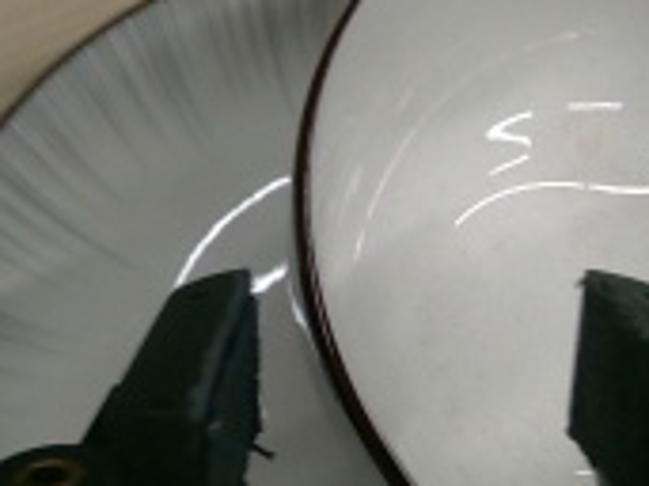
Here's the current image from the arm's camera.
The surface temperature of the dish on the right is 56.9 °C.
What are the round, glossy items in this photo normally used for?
Serving or eating food
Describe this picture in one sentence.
Two dark gripper fingers are held over a pair of overlapping, glossy, pale grey dishes with dark brown rims.
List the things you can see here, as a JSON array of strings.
["pale dish with streaks near its rim", "plain pale dish with a dark brown rim", "left gripper finger", "right gripper finger", "light wood-coloured surface"]
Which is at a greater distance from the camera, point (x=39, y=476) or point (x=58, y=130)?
point (x=58, y=130)
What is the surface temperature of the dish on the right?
The dish on the right has a surface temperature of 56.9 °C.
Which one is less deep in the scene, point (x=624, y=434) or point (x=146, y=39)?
point (x=624, y=434)
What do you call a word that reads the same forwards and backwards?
A palindrome
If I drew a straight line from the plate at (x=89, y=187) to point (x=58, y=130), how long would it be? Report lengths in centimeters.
1.2
